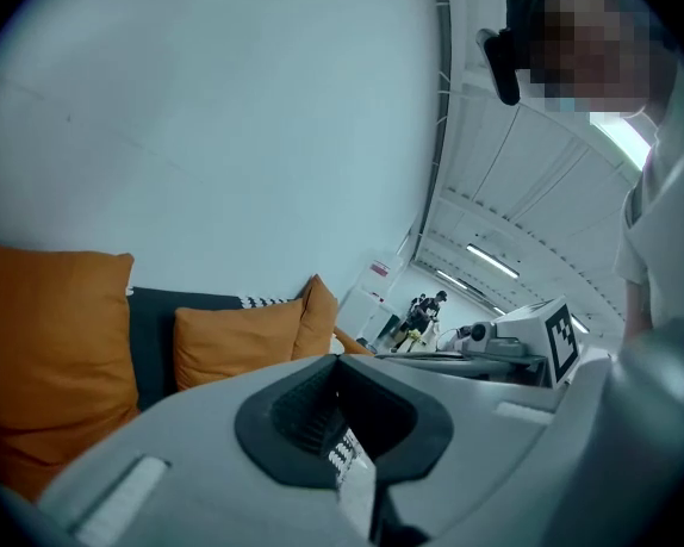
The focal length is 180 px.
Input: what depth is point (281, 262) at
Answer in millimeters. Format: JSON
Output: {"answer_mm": 722}
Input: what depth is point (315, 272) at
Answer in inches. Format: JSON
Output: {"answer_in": 39.6}
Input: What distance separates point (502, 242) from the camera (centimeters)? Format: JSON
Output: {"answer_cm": 262.6}
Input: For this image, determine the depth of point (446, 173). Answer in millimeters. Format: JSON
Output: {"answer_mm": 2178}
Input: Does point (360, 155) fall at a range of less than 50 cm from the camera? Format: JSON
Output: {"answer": false}
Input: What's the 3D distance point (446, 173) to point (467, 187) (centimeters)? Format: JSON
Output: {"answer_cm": 38.2}
